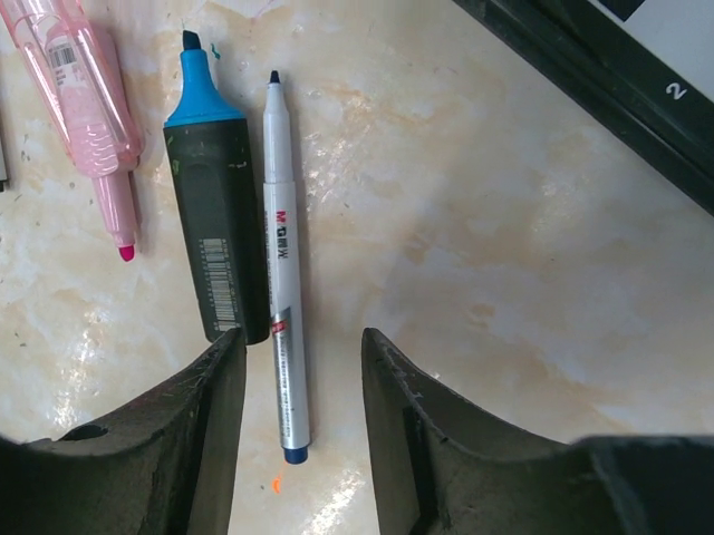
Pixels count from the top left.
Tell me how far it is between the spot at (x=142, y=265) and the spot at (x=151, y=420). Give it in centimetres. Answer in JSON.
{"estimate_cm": 11.6}

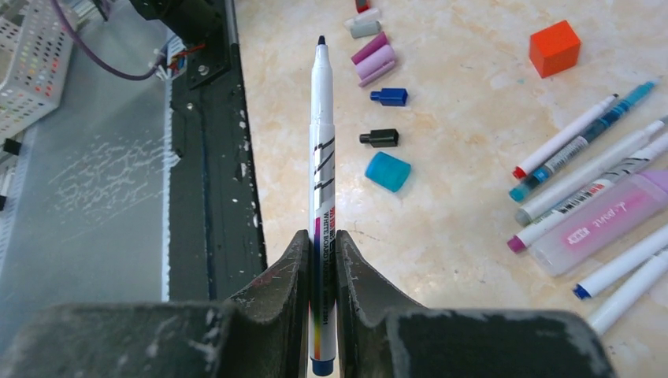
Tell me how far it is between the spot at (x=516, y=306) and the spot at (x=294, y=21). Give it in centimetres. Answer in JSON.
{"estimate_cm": 39.3}

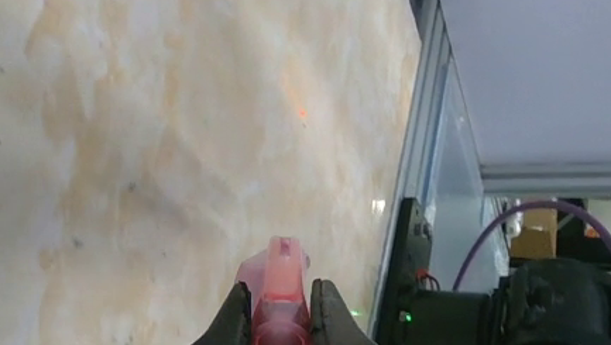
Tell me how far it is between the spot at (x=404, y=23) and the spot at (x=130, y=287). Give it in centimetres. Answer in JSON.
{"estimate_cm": 36.5}

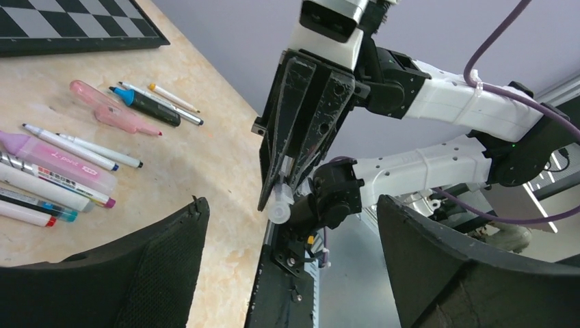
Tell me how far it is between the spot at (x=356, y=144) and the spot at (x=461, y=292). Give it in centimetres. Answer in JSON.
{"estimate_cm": 73.4}

